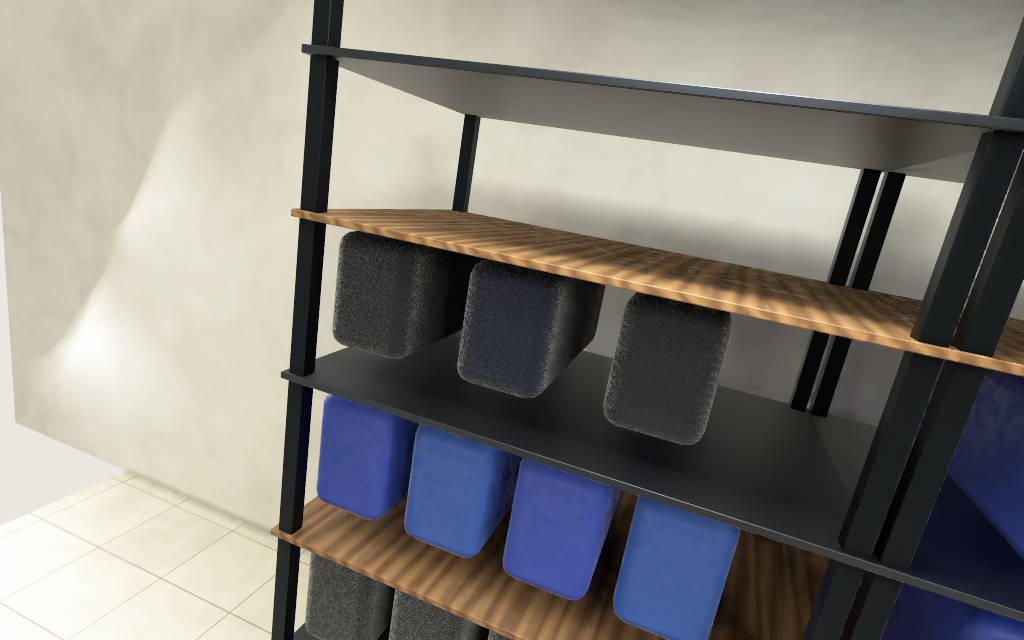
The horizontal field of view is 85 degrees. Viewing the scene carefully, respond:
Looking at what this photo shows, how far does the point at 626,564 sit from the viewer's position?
1.254 m

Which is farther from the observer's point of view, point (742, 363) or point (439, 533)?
point (742, 363)

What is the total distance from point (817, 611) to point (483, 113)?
1587 mm

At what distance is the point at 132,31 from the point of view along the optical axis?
116.78 inches

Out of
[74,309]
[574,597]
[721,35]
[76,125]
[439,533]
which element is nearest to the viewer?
[574,597]

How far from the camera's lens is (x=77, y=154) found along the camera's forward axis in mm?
3274

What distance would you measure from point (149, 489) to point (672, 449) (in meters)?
3.534

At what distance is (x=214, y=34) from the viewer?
2790mm

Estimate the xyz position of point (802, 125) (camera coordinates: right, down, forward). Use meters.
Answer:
(0.551, -0.369, 1.054)

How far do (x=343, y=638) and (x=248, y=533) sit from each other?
2.023 metres

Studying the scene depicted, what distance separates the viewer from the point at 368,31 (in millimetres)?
2503

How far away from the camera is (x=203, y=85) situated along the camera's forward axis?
9.418 feet

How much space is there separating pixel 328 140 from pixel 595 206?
129.7cm

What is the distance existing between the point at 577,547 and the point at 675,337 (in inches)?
21.23

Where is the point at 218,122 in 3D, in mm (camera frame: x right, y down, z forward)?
(-1520, -1023, 2880)

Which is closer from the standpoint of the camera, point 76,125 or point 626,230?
point 626,230

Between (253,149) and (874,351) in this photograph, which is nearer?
(874,351)

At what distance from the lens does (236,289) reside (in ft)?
9.983

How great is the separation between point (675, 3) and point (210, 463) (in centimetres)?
342.8

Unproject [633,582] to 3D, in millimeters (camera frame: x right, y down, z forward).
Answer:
(271, 586, 1242)

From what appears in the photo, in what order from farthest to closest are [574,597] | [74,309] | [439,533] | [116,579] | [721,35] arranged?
[74,309] → [116,579] → [721,35] → [439,533] → [574,597]

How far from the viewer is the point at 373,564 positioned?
4.645ft

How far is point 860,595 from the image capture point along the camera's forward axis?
103.2cm
